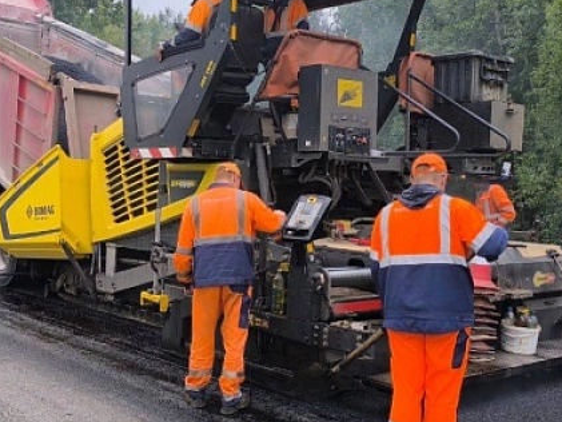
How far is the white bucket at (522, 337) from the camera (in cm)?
459.4
